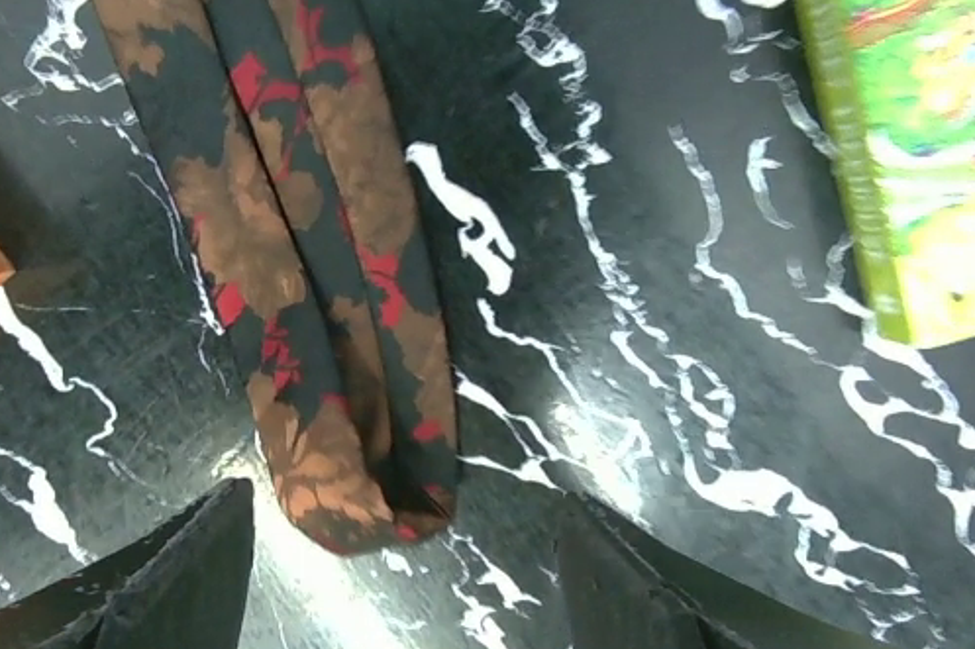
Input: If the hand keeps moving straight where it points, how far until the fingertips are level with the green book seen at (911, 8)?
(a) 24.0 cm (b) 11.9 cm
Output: b
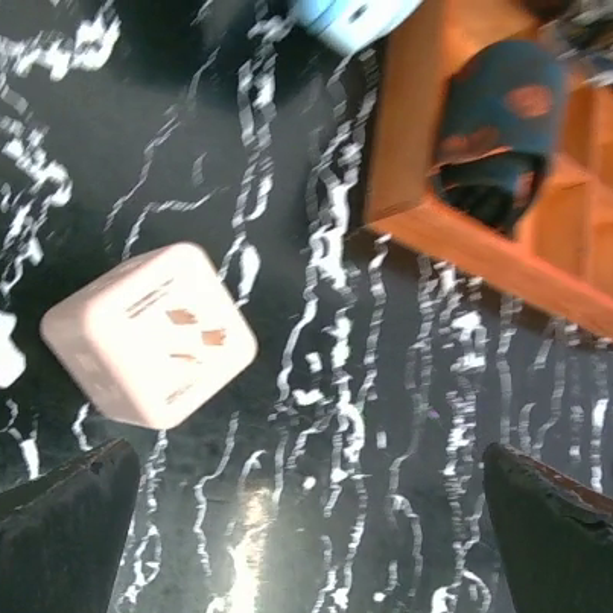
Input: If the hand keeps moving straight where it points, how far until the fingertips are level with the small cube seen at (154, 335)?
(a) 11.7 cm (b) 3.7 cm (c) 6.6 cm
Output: c
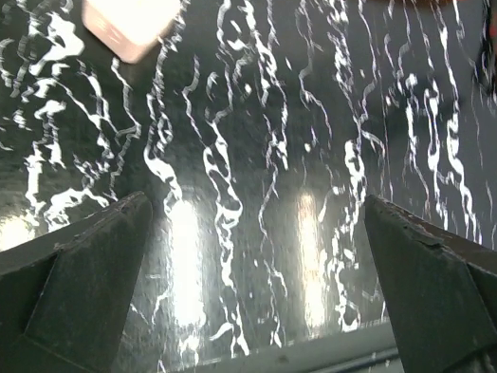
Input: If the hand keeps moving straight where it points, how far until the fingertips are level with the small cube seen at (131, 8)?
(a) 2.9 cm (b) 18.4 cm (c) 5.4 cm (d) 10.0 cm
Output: b
